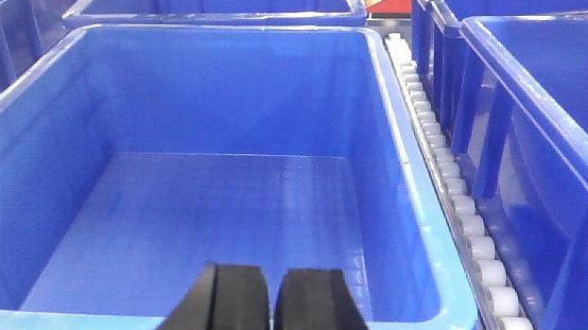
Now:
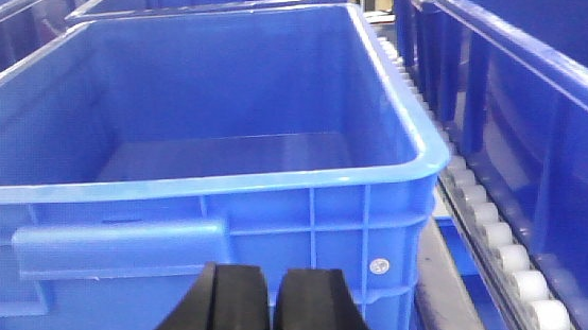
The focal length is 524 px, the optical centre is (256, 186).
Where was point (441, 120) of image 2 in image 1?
[453, 151]
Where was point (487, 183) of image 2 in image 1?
[496, 233]
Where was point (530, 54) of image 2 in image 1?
[564, 139]
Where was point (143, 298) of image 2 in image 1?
out of view
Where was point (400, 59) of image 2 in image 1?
[414, 64]
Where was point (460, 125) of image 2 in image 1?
[474, 162]
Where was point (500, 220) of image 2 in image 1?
[507, 283]
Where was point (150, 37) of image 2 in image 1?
[153, 47]
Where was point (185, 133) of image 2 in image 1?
[184, 146]
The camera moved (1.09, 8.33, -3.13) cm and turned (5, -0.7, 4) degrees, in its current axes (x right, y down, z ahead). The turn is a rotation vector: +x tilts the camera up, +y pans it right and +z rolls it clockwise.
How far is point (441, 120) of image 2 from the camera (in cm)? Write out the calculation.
Same point in image 1: (453, 151)
Lens distortion: small
With the camera's turn undone = (453, 151) rotated by (-5, 0.7, -4) degrees = (458, 183)
Shift in y = 183 − 120 = 63 px
Pixels from centre = 183 − 186 = -3 px
Depth = (focal length × move down − pixels from centre × move ahead) ÷ shift = (524 × 8.33 − (-3) × (-3.13)) ÷ 63 = (4364.92 − 9.39) ÷ 63 = 4355.53 ÷ 63 = 69.1 cm
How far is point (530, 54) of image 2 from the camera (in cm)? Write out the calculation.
Same point in image 1: (564, 139)
Lens distortion: small
With the camera's turn undone = (564, 139) rotated by (-5, 0.7, -4) degrees = (568, 163)
Shift in y = 163 − 54 = 109 px
Pixels from centre = 163 − 186 = -23 px
Depth = (focal length × move down − pixels from centre × move ahead) ÷ shift = (524 × 8.33 − (-23) × (-3.13)) ÷ 109 = (4364.92 − 71.99) ÷ 109 = 4292.93 ÷ 109 = 39.4 cm
